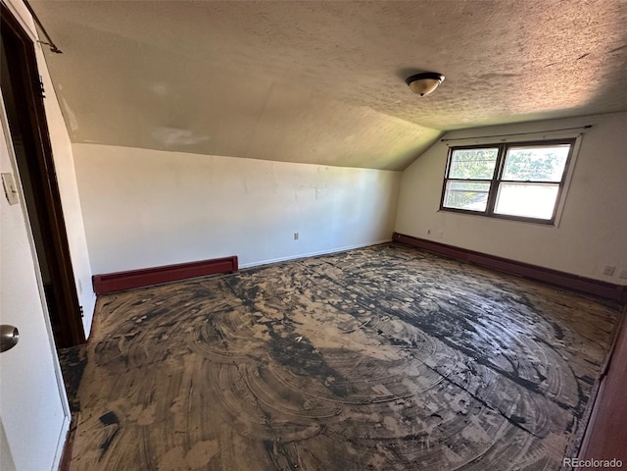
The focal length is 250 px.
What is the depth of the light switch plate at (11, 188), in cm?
91.1
